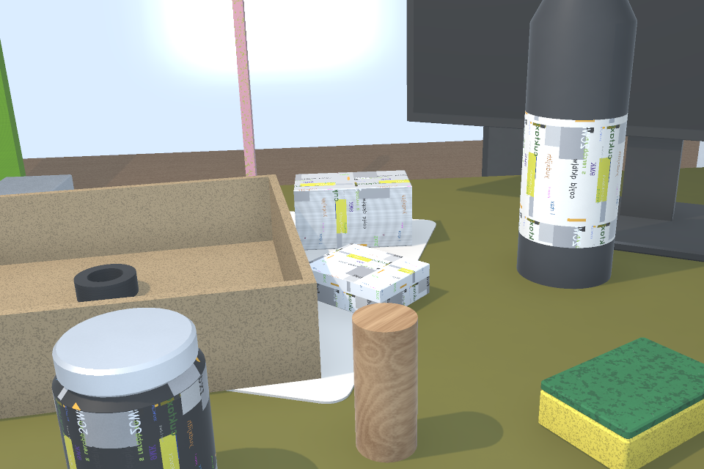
<question>The jar at column 133, row 393 — depth in millimetres? Reply in plain English.</question>
<answer>The camera is 334 mm from the jar at column 133, row 393.</answer>
<question>Tell me if pixel column 631, row 196 is beyond 1800 mm from the camera.</question>
<answer>Nope</answer>
<question>Check: the cylinder at column 386, row 381 nearer than 300 mm to camera?</question>
<answer>Nope</answer>
<question>Does pixel column 526, row 9 lie beyond 2000 mm of the camera?</question>
<answer>Nope</answer>
<question>From this vantage point, how far off is the box at column 368, row 278 in millimetres? Reply in plain English.</question>
<answer>608 mm from the camera.</answer>
<question>Distance of pixel column 172, row 451 from the lens in millimetres? Reply in plain English.</question>
<answer>Its depth is about 350 mm.</answer>
<question>Tell me how far into the scene pixel column 650, row 15 sits, measured from the camera. Answer in millimetres. Reply in plain English.</question>
<answer>The camera is 726 mm from pixel column 650, row 15.</answer>
